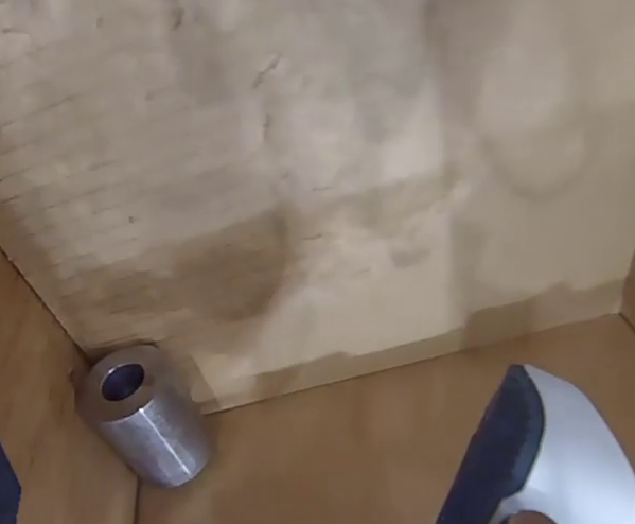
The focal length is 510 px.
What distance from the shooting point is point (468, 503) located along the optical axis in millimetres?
88

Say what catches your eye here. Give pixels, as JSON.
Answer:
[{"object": "box floor", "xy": [340, 510]}, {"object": "short metal cylinder", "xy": [150, 426]}]

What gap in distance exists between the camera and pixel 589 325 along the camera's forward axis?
0.24 meters

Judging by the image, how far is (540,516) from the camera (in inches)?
2.88

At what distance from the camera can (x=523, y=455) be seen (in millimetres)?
83
